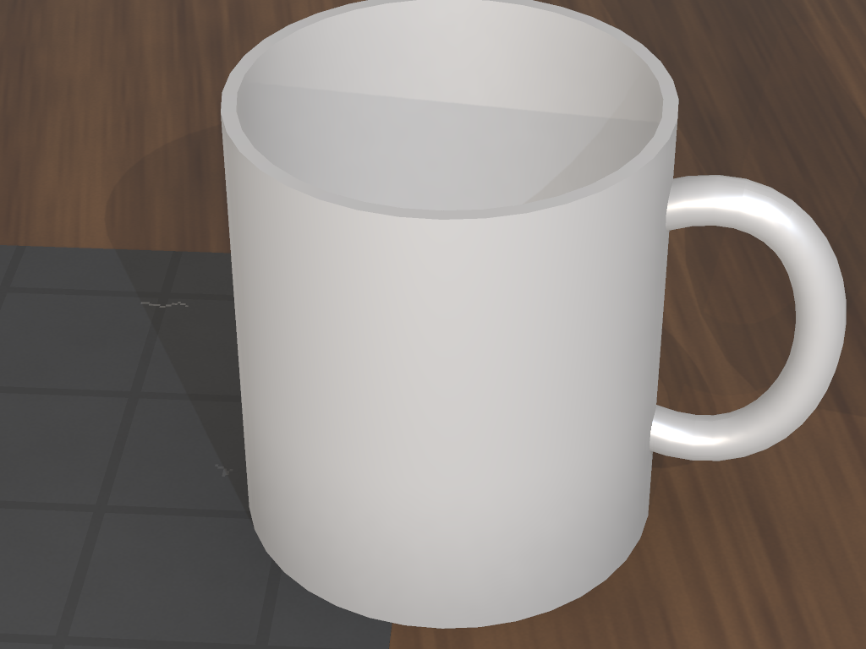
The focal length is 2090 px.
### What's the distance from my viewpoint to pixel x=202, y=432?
48.3 cm

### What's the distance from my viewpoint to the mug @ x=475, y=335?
38.7 cm

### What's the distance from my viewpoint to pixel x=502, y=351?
39.0 cm

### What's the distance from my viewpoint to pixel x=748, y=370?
50.2 cm

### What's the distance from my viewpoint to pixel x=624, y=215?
38.7 cm

